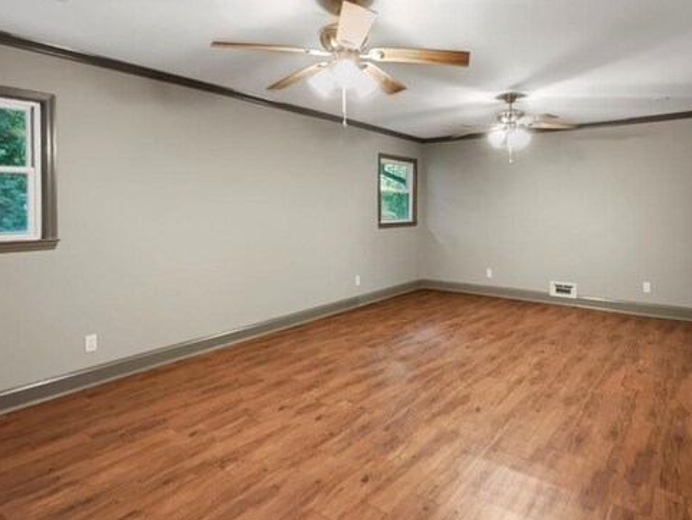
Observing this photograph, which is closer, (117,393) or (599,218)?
(117,393)

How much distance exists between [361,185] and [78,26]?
355cm

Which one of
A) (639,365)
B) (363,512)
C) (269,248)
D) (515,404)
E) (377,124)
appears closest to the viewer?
(363,512)

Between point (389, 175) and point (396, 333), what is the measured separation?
272cm

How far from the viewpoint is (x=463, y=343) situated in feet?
13.9

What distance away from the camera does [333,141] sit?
533 centimetres

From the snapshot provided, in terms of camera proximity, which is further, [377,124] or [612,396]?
[377,124]

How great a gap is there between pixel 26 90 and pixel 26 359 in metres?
1.80

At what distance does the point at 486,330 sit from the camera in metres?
4.66

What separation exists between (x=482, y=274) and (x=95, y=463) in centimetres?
535

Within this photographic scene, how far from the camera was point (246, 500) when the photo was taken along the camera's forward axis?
81.7 inches

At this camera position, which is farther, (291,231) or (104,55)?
(291,231)

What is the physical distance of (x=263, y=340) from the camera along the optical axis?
4514 mm

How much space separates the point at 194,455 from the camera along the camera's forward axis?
2.47 m

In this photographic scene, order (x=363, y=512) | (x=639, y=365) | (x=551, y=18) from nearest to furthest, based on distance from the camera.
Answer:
(x=363, y=512), (x=551, y=18), (x=639, y=365)

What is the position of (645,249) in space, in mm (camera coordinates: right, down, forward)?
(3697, -124, 5061)

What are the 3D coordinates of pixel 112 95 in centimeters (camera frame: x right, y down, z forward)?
(-176, -125, 345)

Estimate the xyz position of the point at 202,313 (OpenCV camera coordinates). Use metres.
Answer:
(-1.31, 0.49, 4.16)

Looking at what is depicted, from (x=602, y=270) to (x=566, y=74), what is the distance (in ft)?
9.91

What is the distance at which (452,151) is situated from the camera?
6639 mm

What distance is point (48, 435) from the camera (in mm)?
2766

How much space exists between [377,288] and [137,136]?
11.9 ft

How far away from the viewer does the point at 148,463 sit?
242cm
